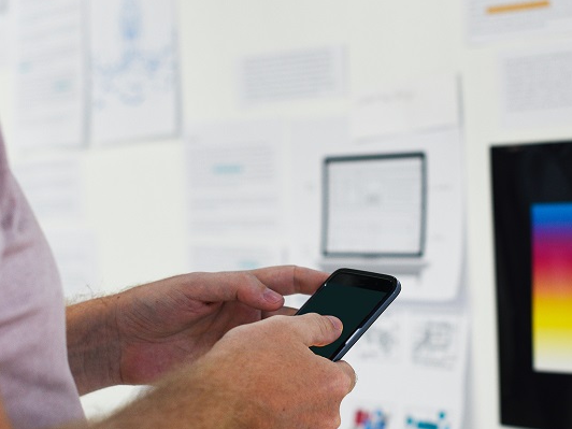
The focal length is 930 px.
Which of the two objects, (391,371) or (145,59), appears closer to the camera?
(391,371)

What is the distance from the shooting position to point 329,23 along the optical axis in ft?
3.60

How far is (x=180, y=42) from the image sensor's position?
1.24m

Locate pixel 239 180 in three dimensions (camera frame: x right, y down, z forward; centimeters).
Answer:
(-6, -4, 118)

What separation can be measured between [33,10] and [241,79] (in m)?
0.41

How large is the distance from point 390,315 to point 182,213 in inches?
13.3

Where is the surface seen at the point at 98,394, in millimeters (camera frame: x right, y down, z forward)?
(-266, 255, 1335)

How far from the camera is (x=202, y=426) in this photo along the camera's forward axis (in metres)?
0.48

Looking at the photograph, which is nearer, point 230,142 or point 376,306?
point 376,306

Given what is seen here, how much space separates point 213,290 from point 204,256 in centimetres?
45

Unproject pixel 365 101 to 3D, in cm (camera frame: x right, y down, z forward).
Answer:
(9, -13, 107)

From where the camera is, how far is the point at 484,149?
0.99 metres

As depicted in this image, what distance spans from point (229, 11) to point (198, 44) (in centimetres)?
6

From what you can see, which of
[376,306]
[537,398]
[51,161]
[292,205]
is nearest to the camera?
[376,306]

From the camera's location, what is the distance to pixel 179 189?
1249 mm

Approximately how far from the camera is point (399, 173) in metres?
1.05

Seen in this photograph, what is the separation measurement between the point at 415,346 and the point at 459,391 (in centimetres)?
7

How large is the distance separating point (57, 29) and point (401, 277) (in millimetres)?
655

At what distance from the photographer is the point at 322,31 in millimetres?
1105

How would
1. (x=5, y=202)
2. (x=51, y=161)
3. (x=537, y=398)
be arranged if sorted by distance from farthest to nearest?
(x=51, y=161) → (x=537, y=398) → (x=5, y=202)

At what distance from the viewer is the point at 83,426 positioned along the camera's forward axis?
0.46 m

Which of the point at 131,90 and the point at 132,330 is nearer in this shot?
the point at 132,330

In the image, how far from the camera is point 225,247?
1194 mm
